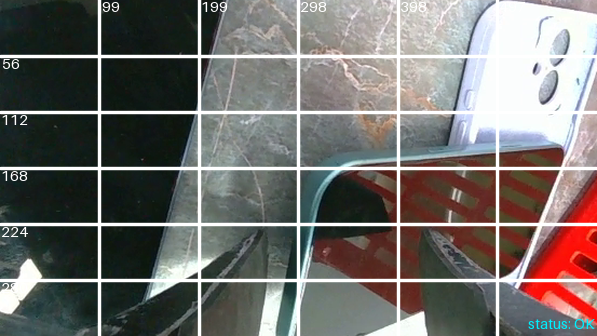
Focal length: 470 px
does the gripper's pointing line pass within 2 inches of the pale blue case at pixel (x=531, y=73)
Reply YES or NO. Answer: NO.
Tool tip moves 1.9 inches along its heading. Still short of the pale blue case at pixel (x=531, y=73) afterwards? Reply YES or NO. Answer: YES.
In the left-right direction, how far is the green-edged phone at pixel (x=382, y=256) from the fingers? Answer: Right: 0.5 inches.
